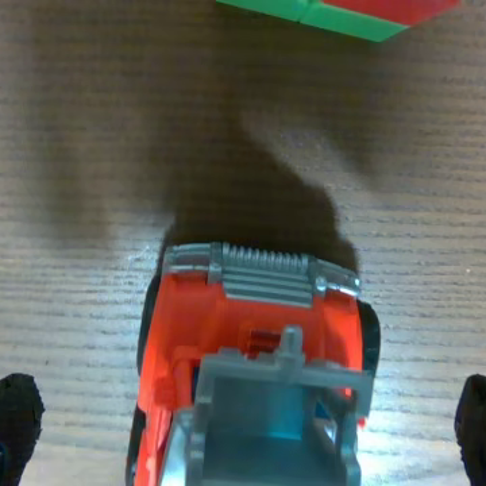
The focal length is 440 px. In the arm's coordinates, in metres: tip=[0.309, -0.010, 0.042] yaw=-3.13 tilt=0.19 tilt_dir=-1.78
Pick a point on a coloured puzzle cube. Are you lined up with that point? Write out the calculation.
Coloured puzzle cube: at (367, 19)
Spot straight below the gripper: (236, 399)
Gap right in the image: about 0.032 m
Gap up in the image: about 0.083 m
Image right, in the arm's axes = (cos(yaw), sin(yaw)) = (cos(-3.13), sin(-3.13)) = (-1.000, -0.012)
Image up, in the arm's axes = (-sin(yaw), cos(yaw)) = (0.012, -1.000)
Move = gap right * image right + gap up * image up = 0.032 * (-1.000, -0.012) + 0.083 * (0.012, -1.000) = (-0.031, -0.083) m
Goal = tip + move = (0.309, -0.010) + (-0.031, -0.083) = (0.278, -0.093) m
Distance to move = sqrt((-0.031)^2 + (-0.083)^2) = 0.089 m
Lined up (within 0.02 m)? 0.089 >= 0.02, so no
